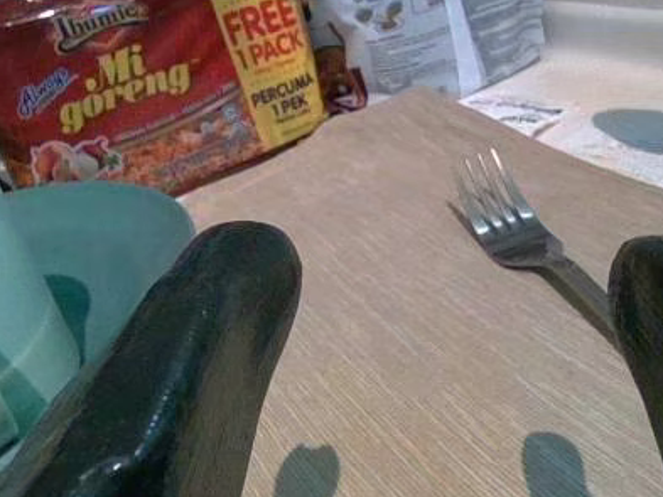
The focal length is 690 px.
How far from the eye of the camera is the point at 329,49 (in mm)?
421

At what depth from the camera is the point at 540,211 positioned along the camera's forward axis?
276 mm

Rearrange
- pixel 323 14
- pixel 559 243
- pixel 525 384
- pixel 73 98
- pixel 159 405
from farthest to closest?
pixel 323 14 → pixel 73 98 → pixel 559 243 → pixel 525 384 → pixel 159 405

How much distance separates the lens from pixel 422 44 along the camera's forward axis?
1.328ft

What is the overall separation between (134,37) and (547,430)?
0.285 m

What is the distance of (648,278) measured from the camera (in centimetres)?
8.9

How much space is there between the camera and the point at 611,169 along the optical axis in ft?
0.981

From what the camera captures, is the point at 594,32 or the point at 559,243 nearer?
the point at 559,243

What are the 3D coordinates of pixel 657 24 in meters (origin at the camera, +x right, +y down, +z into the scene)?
(0.191, -0.132, 0.377)

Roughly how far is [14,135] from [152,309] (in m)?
0.320

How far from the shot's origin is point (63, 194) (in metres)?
0.337

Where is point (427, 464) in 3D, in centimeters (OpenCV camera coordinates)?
(2.6, 5.7, 18.5)

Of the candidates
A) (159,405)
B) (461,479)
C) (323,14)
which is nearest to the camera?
(159,405)

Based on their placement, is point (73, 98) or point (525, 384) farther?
point (73, 98)

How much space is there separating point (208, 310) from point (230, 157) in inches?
13.11

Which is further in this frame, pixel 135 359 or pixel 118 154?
pixel 118 154

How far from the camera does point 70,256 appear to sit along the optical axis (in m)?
0.312

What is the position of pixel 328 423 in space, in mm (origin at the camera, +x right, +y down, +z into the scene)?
(-1, 52, 208)

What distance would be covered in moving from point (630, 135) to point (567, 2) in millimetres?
161

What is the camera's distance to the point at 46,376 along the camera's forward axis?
0.733 feet

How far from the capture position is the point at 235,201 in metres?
0.366

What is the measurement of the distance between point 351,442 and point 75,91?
249 millimetres

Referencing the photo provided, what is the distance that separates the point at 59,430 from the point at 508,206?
23.5 cm
